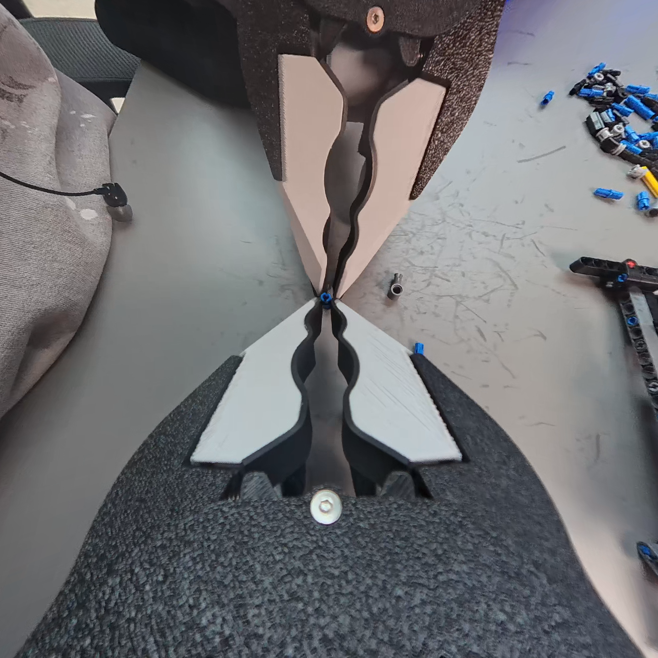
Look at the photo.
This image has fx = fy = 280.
Input: What distance separates the black beam assembly at [626, 284] from the camera?
Options: 0.100 m | 0.168 m | 0.471 m | 0.281 m
Output: 0.168 m
Input: Camera distance of point [318, 129]?
Options: 0.066 m | 0.112 m | 0.188 m
Output: 0.112 m
Input: What's the distance from my viewpoint to point [445, 253]?
Options: 0.181 m | 0.051 m | 0.097 m
Output: 0.181 m
